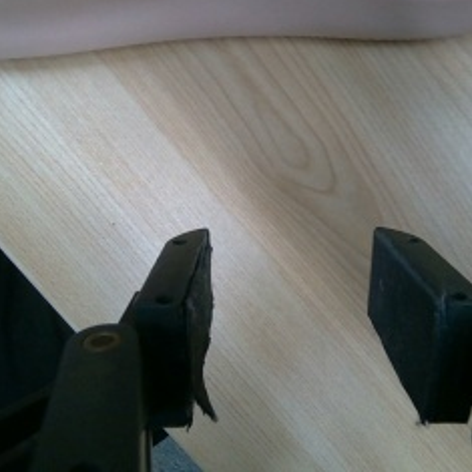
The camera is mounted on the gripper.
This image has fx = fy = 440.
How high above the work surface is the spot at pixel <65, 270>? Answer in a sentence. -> It's 0.0 centimeters up.
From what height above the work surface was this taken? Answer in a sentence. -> The camera is at 16.9 centimeters.
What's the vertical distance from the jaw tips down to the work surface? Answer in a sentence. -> The tips are 5.8 centimeters up.
